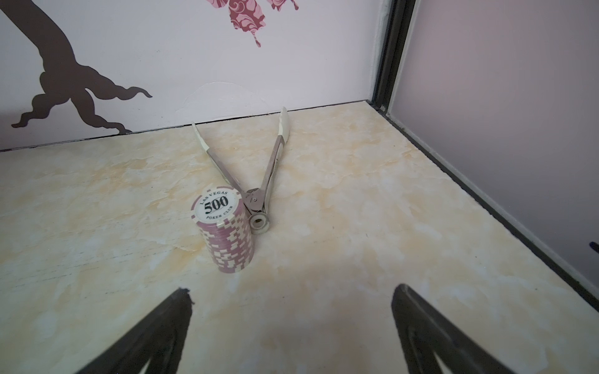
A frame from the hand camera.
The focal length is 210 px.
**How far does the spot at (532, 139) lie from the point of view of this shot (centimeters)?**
That's 24.0 cm.

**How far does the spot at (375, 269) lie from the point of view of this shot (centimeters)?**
That's 18.9 cm.

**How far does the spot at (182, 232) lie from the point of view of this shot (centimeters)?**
That's 22.9 cm.

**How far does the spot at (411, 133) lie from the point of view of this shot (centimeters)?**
That's 42.7 cm.

